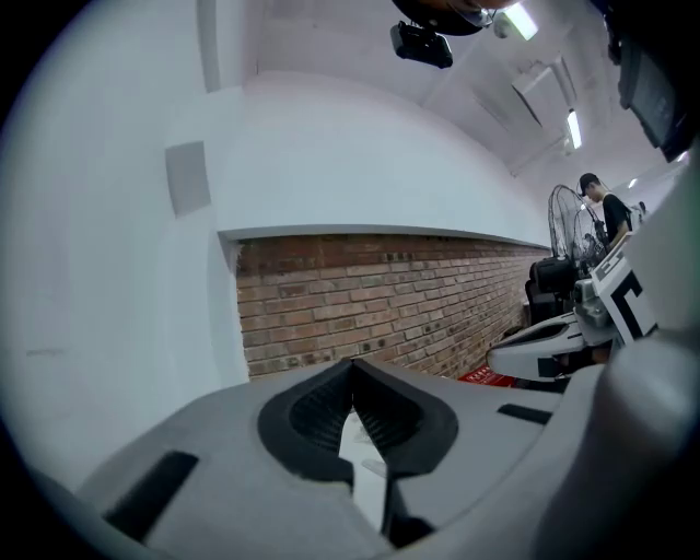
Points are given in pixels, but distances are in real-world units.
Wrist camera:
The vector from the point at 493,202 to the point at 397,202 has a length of 51.5 inches.
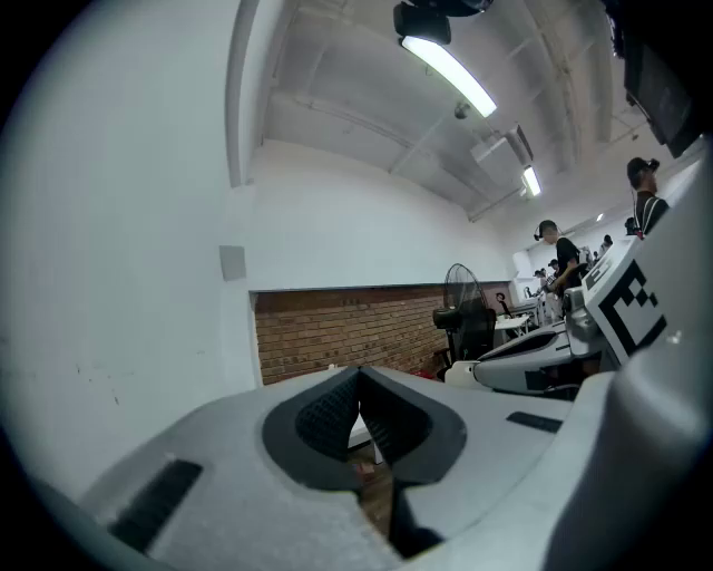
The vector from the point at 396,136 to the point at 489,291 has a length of 125.1 inches.
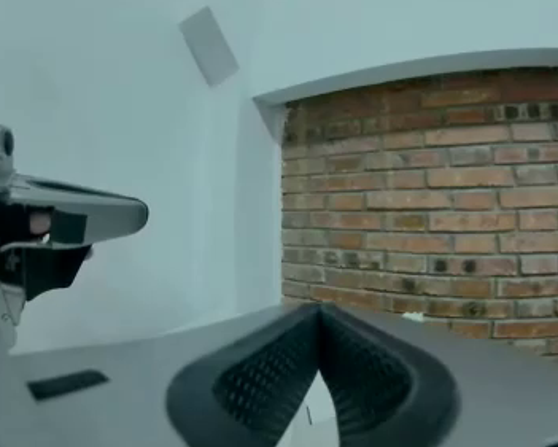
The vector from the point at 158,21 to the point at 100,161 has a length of 18.2 inches.
